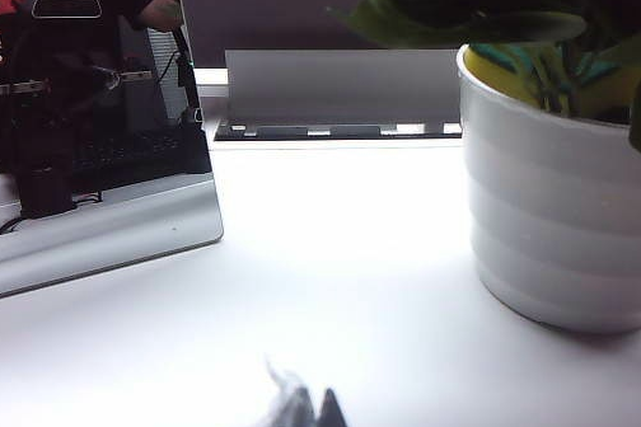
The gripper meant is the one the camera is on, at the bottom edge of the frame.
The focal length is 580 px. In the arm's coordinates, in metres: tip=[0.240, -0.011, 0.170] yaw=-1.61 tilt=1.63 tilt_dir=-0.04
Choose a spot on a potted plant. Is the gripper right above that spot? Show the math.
Potted plant: at (607, 32)
Going straight down, the gripper lands: below the image
Error right in the image ≈ 0.089 m
Error up in the image ≈ 0.128 m
Image right, in the arm's axes = (cos(yaw), sin(yaw)) = (cos(-1.61), sin(-1.61)) = (-0.039, -0.999)
Image up, in the arm's axes = (-sin(yaw), cos(yaw)) = (0.999, -0.039)
Move = error right × image right + error up × image up = 0.089 × (-0.039, -0.999) + 0.128 × (0.999, -0.039) = (0.124, -0.094) m
Goal = tip + move = (0.240, -0.011) + (0.124, -0.094) = (0.364, -0.105) m
Length of the move = √(0.124² + (-0.094)²) = 0.156 m
Lined up (within 0.02 m)? 0.156 ≥ 0.02, so no
